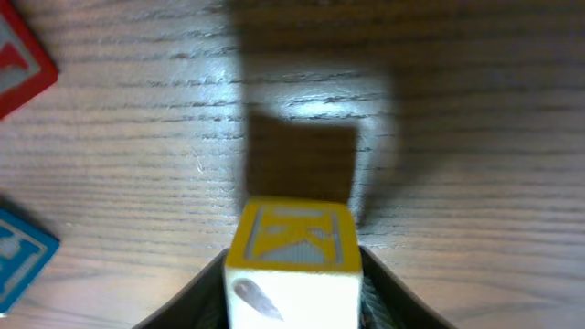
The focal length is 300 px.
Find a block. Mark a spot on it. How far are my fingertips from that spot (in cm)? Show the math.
Where the fingertips would meet: pixel (289, 272), depth ≈ 9.5 cm
Block: pixel (293, 261), depth ≈ 6.8 cm
Forward = object depth − fingertip depth = 6.8 − 9.5 = -2.7 cm
Right of the fingertips ≈ 0.1 cm
Down from the fingertips ≈ -1.2 cm
Straight-line distance = √(forward² + right² + down²) = √((-2.7)² + 0.1² + (-1.2)²) = 3.0 cm
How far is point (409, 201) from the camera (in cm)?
8.4
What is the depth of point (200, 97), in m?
0.068
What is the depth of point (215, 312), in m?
0.064
